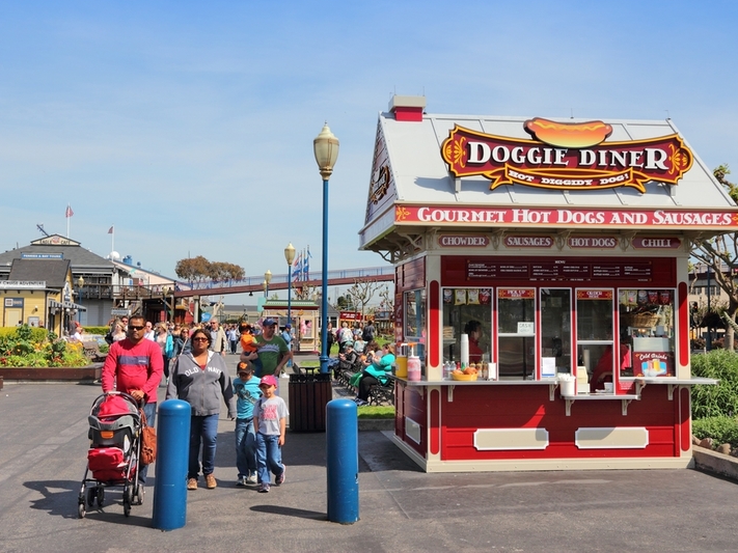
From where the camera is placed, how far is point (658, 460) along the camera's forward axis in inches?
405

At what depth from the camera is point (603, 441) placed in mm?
10203

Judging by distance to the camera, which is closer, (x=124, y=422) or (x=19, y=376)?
(x=124, y=422)

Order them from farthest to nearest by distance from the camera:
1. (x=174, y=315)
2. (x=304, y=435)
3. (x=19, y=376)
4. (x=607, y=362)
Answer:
(x=174, y=315) > (x=19, y=376) > (x=304, y=435) > (x=607, y=362)

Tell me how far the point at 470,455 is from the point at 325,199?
6032 millimetres

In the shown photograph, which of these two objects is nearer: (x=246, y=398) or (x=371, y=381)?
(x=246, y=398)

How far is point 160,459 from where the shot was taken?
23.7 feet

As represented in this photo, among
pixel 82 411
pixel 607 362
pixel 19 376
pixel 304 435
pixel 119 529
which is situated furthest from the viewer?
pixel 19 376

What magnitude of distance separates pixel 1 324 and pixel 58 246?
3232 cm

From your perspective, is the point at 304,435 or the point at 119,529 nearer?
the point at 119,529

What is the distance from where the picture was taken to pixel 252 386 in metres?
9.26

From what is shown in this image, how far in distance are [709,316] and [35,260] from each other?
131ft

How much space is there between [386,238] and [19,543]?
21.2 feet

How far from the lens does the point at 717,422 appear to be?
11223mm

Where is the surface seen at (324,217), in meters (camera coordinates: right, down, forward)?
(-0.84, -1.11, 14.33)

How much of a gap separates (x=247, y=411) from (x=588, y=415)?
4.49 m

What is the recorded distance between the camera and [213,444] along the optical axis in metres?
8.85

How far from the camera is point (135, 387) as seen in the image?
8425 mm

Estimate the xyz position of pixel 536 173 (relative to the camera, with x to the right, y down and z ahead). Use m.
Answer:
(2.24, -1.38, 10.28)

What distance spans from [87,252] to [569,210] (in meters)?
66.6

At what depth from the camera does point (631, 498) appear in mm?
8609

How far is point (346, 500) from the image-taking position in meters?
7.43

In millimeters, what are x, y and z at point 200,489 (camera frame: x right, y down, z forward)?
(-1977, 2502, 8998)
